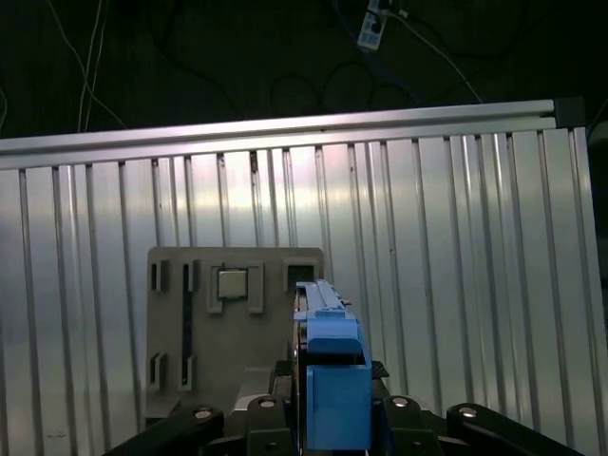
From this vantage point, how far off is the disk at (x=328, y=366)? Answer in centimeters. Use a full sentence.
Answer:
The z-distance from the camera to the disk at (x=328, y=366) is 12.1cm.
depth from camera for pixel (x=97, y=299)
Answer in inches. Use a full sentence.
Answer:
The estimated depth of pixel (x=97, y=299) from the camera is 17.7in.
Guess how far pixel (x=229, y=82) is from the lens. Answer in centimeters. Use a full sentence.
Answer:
The depth of pixel (x=229, y=82) is 129.4cm.
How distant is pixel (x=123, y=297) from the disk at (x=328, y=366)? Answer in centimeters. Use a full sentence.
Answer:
The segment joining the disk at (x=328, y=366) and pixel (x=123, y=297) has a length of 39.7cm.
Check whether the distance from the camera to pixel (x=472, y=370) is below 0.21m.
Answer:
No
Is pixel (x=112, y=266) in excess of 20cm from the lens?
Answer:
Yes
